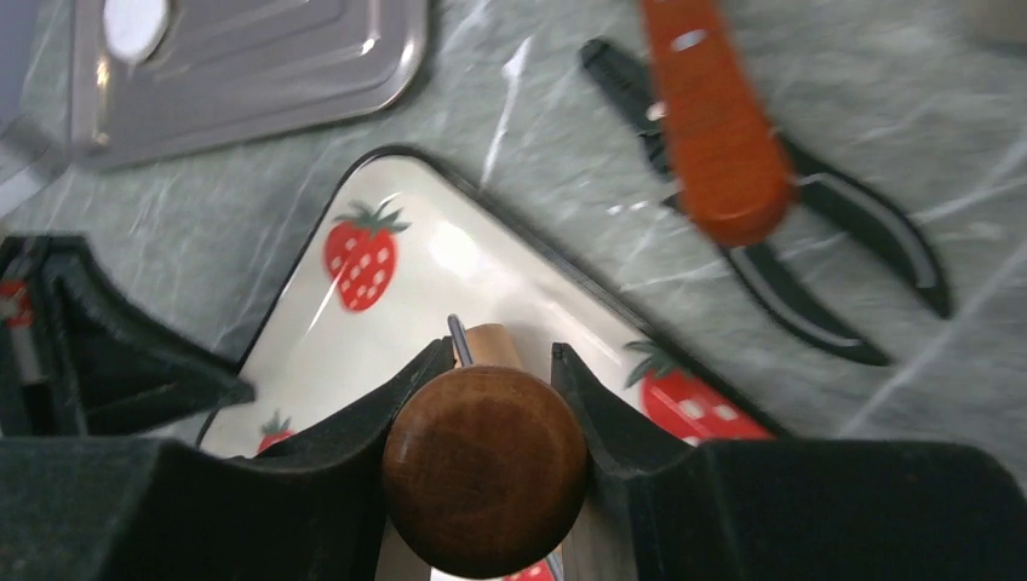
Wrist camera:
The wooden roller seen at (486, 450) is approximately 30 mm in width.
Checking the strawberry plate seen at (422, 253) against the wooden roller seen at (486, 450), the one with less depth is the wooden roller.
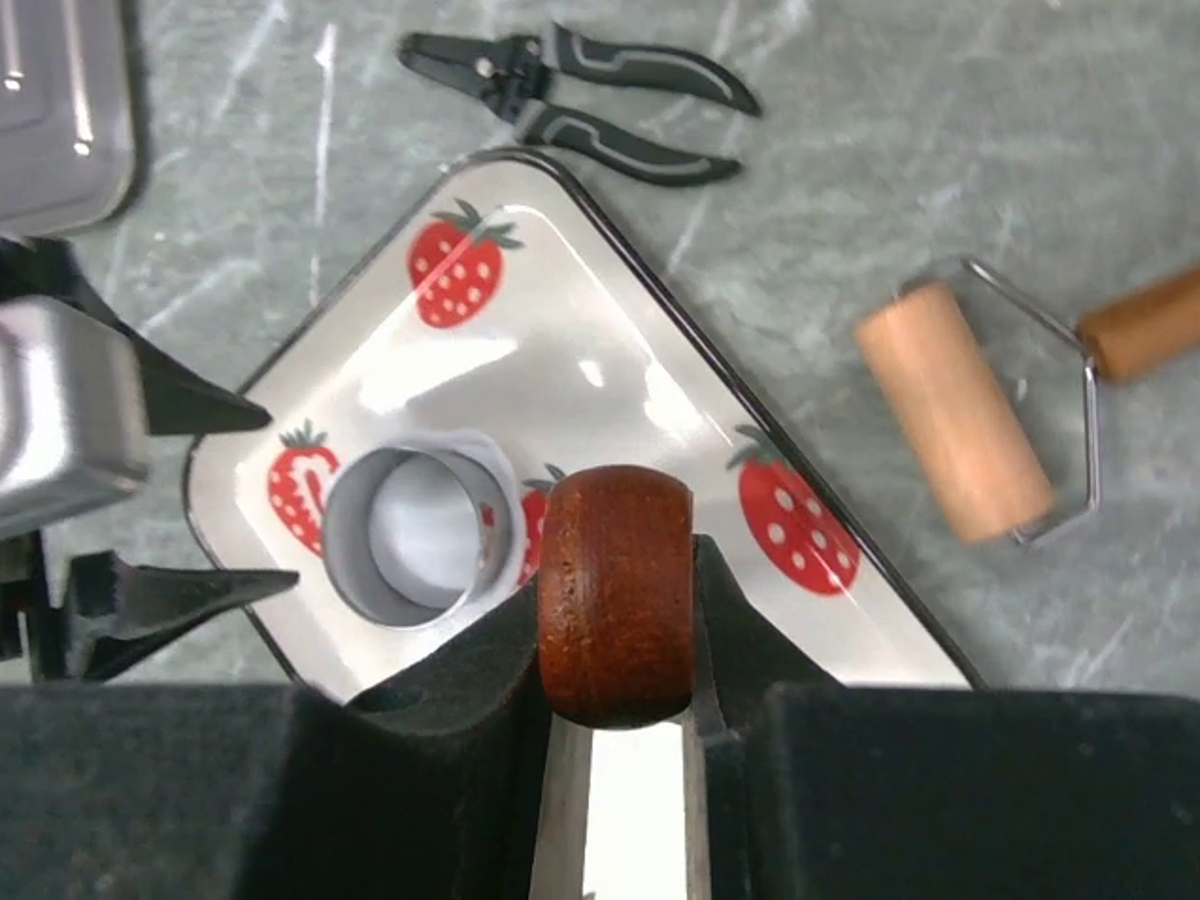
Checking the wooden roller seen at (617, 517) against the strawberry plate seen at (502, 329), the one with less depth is the wooden roller.
